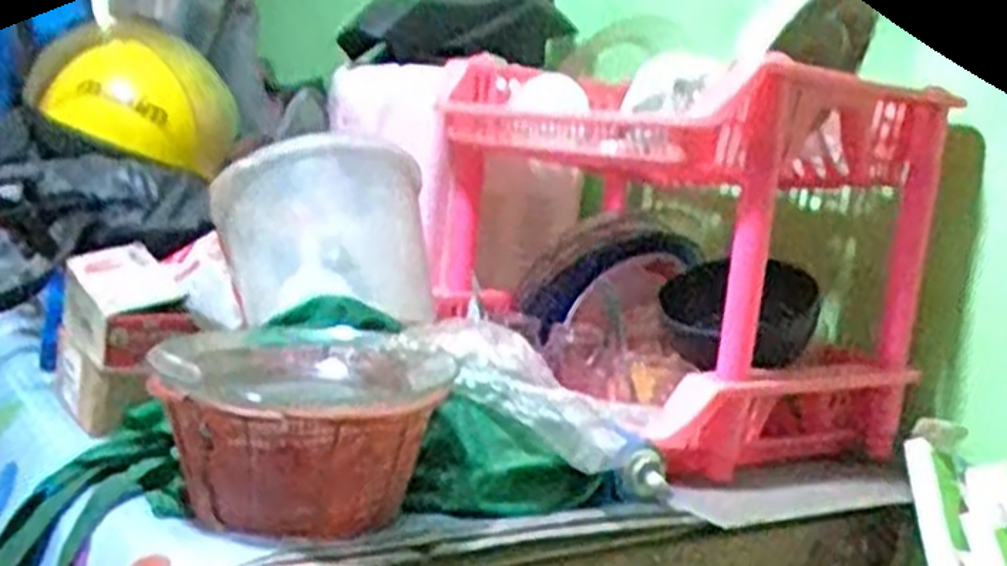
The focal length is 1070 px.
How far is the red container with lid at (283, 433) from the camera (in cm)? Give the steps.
Edges: (146, 385), (451, 383)
True size: about 21.5 cm
Size in pixels = sqrt((451 - 146)^2 + (385 - 383)^2) = 305 px
Depth = focal length * true size / size in pixels = 1070 * 21.5 / 305 = 75.4 cm
